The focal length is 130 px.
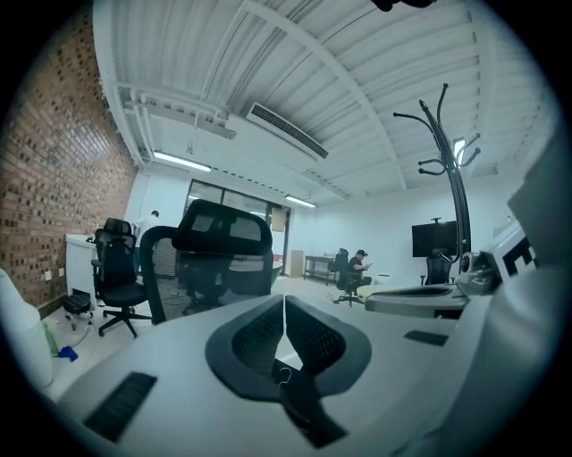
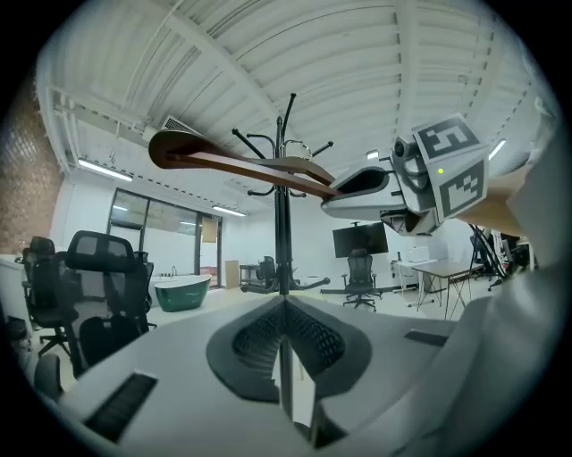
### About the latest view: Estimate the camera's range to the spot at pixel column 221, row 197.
6.6 m

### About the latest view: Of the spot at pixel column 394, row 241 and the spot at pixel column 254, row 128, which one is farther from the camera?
the spot at pixel column 394, row 241

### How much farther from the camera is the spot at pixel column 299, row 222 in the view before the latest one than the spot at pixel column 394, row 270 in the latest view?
3.9 m

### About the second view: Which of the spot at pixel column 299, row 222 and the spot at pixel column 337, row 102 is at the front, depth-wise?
the spot at pixel column 337, row 102

